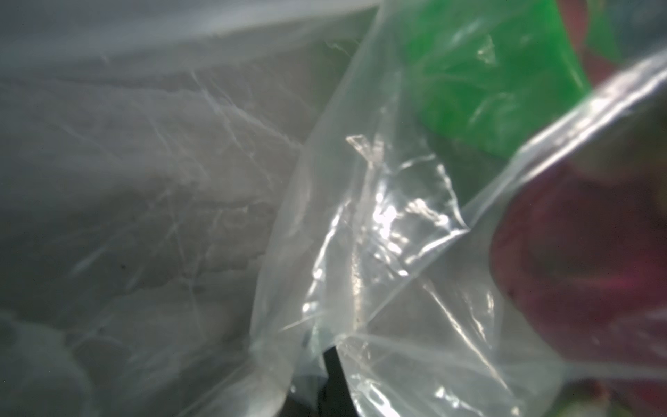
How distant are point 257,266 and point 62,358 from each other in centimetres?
6.7

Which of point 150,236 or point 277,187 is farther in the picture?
point 277,187

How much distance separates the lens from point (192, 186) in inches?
4.05

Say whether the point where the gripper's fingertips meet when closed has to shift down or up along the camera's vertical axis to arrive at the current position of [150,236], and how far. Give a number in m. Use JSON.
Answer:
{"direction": "up", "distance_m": 0.040}

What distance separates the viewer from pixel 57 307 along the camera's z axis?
7.6 cm

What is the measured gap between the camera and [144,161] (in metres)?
0.095

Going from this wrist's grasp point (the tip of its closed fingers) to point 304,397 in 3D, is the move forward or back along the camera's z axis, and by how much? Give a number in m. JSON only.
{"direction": "back", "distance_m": 0.033}

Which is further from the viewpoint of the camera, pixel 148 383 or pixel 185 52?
pixel 185 52

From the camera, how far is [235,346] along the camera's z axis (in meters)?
0.101

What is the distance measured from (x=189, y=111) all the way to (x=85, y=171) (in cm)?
4.5

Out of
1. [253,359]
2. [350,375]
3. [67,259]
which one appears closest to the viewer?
[67,259]

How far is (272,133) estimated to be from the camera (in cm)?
12.6

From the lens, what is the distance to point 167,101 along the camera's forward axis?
103 mm

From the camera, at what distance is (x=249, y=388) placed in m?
0.101

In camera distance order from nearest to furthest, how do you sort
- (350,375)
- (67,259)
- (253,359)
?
(67,259) → (253,359) → (350,375)

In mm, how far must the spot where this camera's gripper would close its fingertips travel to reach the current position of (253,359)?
34

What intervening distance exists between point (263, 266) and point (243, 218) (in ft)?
0.078

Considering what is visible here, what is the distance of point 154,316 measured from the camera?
0.291 ft

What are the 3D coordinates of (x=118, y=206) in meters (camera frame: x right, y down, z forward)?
(-0.078, -0.001, 0.089)

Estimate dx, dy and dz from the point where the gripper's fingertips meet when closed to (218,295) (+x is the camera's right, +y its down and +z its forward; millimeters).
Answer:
(-45, -15, 6)

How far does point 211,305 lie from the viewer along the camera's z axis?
3.91 inches

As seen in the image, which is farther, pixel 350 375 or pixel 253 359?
pixel 350 375

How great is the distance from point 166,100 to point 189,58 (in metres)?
0.025

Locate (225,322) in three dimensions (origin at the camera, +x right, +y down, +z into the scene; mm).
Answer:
(-42, 46, 101)

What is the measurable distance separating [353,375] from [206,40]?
18.1cm

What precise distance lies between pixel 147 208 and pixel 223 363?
68mm

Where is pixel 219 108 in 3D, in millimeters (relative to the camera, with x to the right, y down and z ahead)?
(-51, -46, 114)
